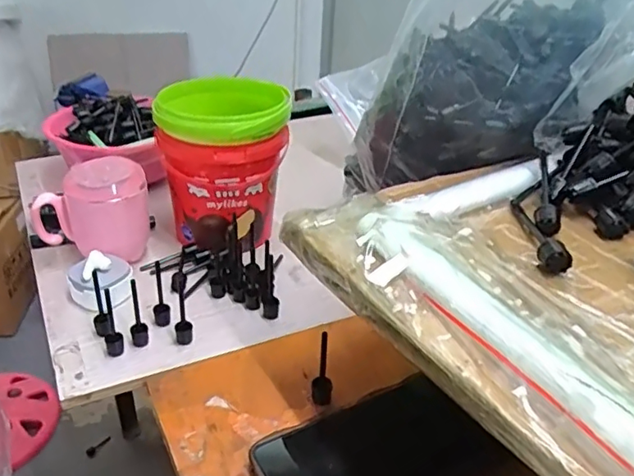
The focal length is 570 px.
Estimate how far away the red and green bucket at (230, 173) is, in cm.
60.1
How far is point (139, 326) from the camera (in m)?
0.46
